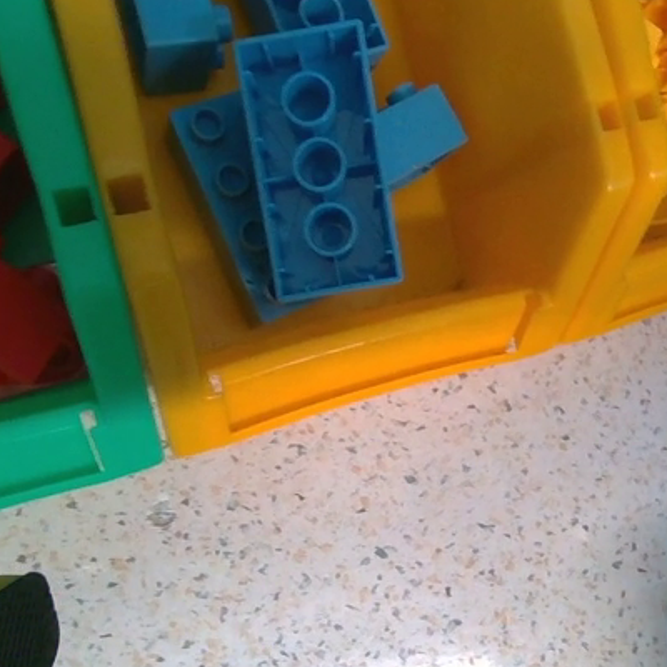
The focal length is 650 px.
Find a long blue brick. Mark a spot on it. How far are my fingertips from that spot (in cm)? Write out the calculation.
Where the fingertips would meet: pixel (363, 612), depth ≈ 9.3 cm
Long blue brick: pixel (279, 0), depth ≈ 18.9 cm
Ahead = object depth - fingertip depth = 18.9 - 9.3 = 9.6 cm
Right of the fingertips ≈ -2.3 cm
Down from the fingertips ≈ -14.4 cm
Distance = √(ahead² + right² + down²) = √(9.6² + (-2.3)² + (-14.4)²) = 17.5 cm
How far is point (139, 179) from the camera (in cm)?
12.1
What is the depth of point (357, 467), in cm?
21.6
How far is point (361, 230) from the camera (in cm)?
16.4
